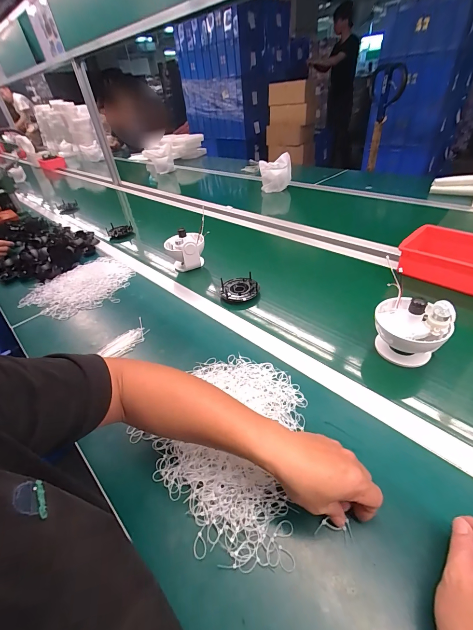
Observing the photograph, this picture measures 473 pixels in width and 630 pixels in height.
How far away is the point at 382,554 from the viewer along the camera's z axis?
0.313 m

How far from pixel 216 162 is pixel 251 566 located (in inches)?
97.52

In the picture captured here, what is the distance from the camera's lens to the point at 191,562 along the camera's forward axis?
0.323 meters

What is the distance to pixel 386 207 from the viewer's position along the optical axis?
141.7 cm

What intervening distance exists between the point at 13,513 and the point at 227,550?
23.5 centimetres

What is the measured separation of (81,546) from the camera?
23.7 centimetres

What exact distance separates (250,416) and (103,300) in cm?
58.0

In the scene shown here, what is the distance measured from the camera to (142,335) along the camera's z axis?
2.067ft

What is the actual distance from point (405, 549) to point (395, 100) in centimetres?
251.0

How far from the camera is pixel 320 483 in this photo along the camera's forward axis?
28.7 centimetres

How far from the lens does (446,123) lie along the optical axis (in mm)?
2050

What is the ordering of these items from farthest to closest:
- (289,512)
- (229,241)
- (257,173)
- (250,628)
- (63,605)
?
(257,173) > (229,241) > (289,512) > (250,628) > (63,605)

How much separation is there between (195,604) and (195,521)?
7.2 cm

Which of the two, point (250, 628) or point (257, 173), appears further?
point (257, 173)

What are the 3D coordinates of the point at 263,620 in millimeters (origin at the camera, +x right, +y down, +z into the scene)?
(27, 305, 283)

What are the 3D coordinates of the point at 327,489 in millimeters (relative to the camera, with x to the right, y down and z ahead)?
(92, 177, 286)

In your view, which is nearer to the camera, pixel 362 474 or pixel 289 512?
pixel 362 474

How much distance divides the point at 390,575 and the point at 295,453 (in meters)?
0.160

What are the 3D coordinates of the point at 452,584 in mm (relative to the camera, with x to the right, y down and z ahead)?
(193, 241, 253)

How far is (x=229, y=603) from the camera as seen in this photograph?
0.295 meters

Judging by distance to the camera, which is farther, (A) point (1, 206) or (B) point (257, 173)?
(B) point (257, 173)

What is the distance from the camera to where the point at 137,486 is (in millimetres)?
411

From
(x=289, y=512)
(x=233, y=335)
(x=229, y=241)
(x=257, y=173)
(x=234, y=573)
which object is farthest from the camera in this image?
(x=257, y=173)
